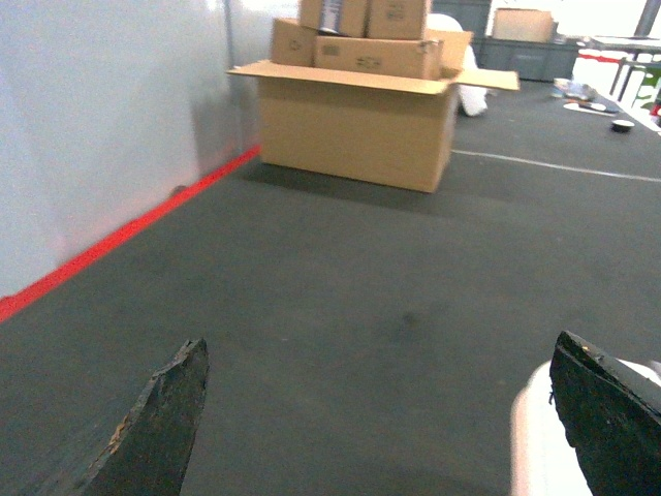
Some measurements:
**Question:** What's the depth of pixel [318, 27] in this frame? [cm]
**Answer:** 92.9 centimetres

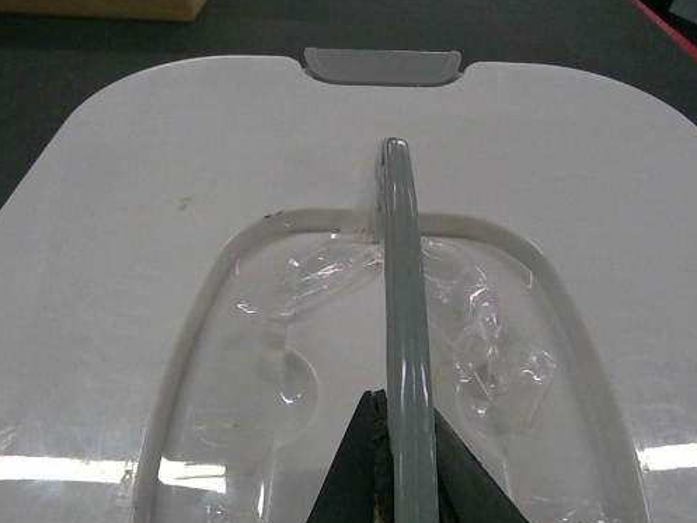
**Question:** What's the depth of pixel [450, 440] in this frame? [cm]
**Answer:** 7.6 centimetres

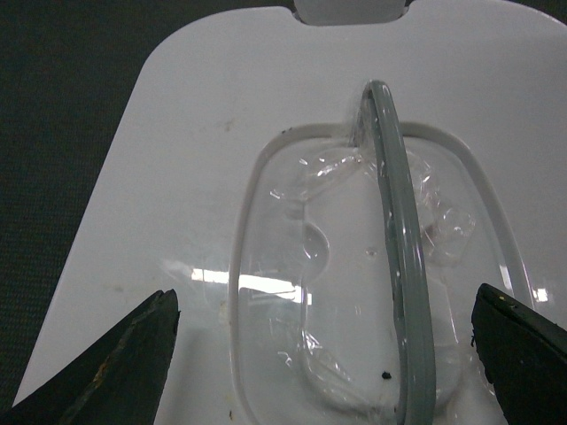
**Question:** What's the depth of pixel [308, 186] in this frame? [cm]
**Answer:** 14.4 centimetres

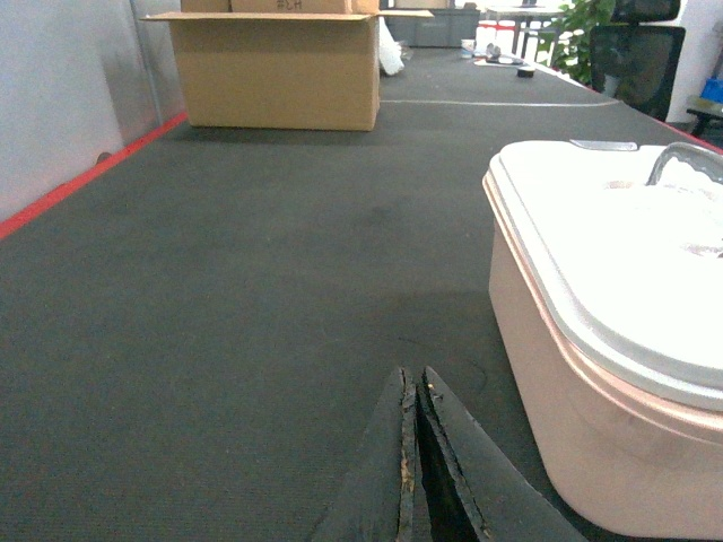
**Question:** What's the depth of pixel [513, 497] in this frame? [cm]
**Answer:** 6.4 centimetres

